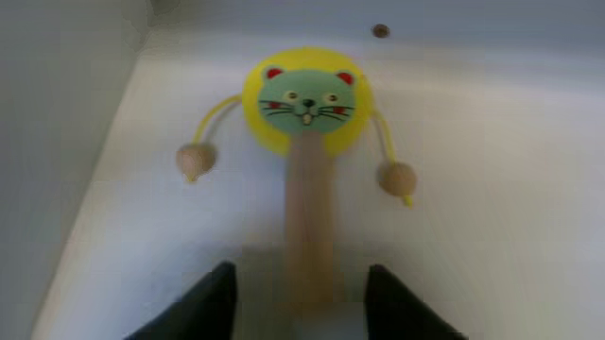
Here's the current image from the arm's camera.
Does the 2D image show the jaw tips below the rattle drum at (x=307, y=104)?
yes
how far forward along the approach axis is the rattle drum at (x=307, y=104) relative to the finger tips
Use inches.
1.7 inches
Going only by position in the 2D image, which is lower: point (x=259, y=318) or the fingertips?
point (x=259, y=318)
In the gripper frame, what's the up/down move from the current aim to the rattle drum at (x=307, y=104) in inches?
up: 1.6 inches
